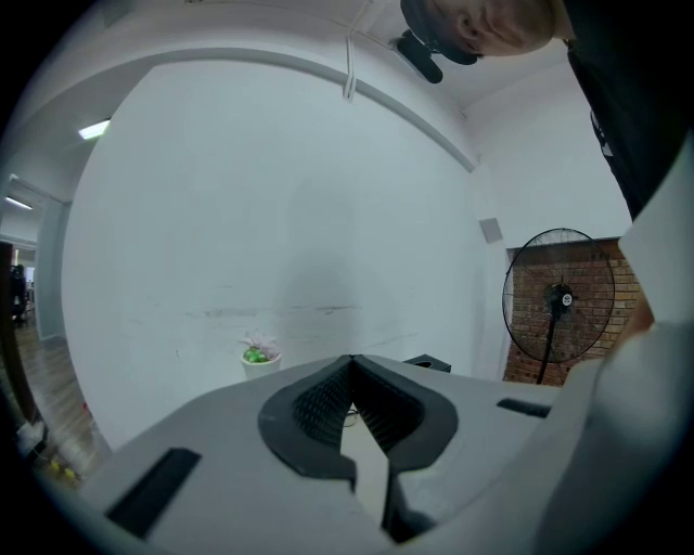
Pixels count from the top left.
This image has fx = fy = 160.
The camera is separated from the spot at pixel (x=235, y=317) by 38.9 centimeters.
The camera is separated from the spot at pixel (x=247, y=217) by 40.6 centimeters.
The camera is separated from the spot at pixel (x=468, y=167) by 105.3 centimeters.
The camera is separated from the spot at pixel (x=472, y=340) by 97.7 centimeters.
